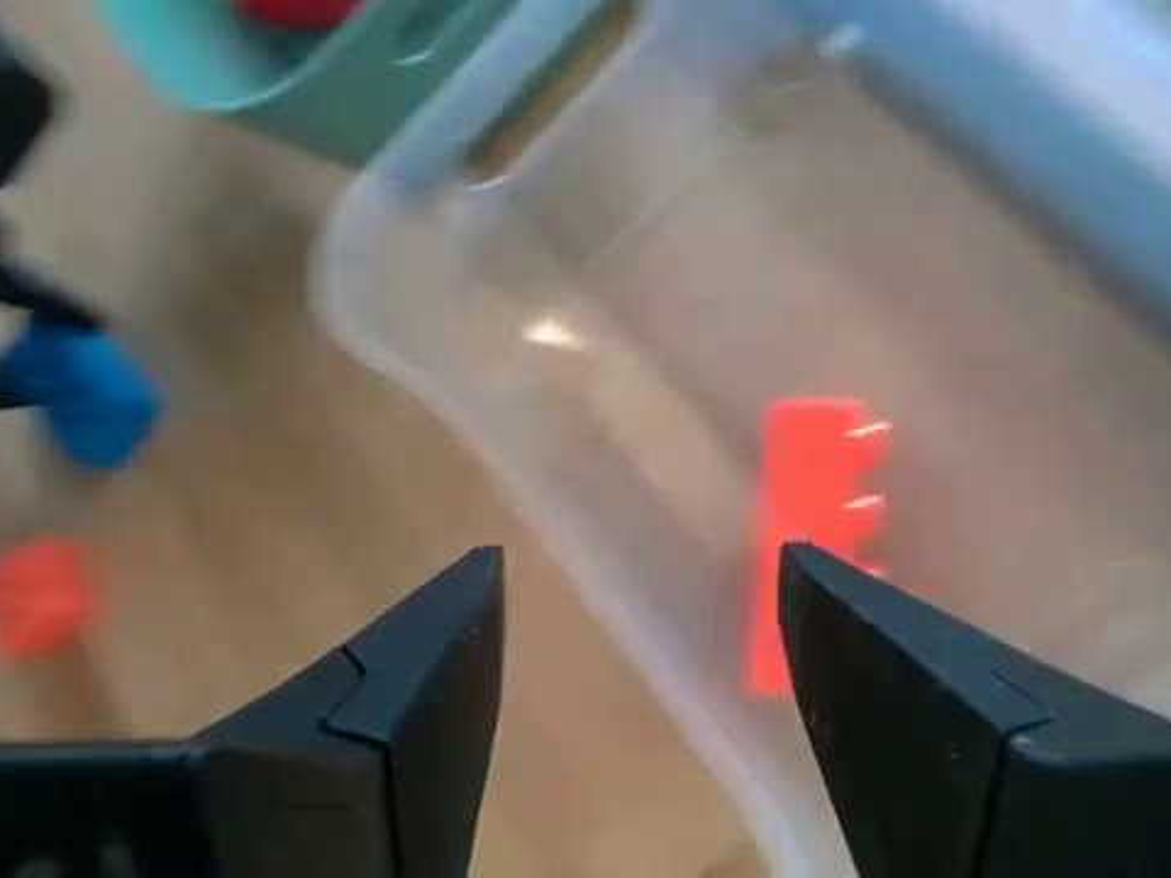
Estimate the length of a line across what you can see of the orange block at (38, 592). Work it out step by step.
True size ≈ 4.0 cm
Edge pixels: (24, 544), (55, 647)
Size in the image = √((55 - 24)² + (647 - 544)²) = 108 px
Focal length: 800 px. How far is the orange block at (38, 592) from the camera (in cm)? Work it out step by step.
Distance from the camera = focal length · true size / size in the image = 800 · 4.0 / 108 = 29.6 cm
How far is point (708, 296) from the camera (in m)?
0.226
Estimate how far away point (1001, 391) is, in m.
0.196
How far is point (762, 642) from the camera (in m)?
0.177
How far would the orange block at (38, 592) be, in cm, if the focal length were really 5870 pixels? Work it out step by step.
Distance from the camera = focal length · true size / size in the image = 5870 · 4.0 / 108 = 217.4 cm
